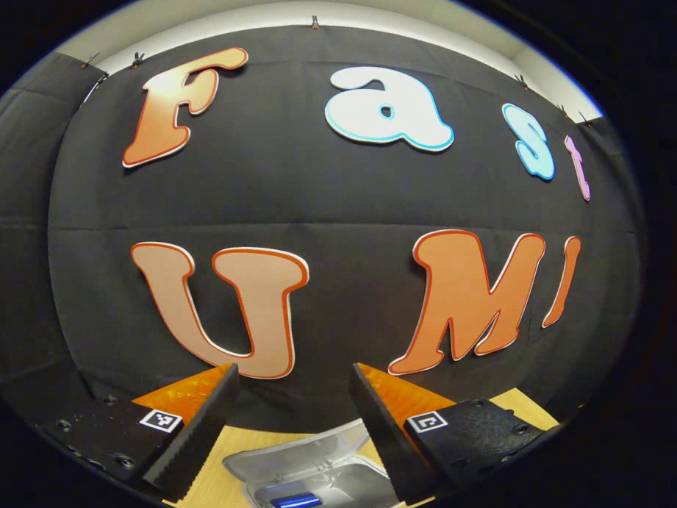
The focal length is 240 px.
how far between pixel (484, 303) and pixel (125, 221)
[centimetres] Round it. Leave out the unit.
74
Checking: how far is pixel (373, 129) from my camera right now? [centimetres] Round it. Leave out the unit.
35
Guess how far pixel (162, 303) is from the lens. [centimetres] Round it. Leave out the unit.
35
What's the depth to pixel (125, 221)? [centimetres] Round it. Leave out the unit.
32
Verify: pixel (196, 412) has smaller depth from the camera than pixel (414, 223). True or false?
true
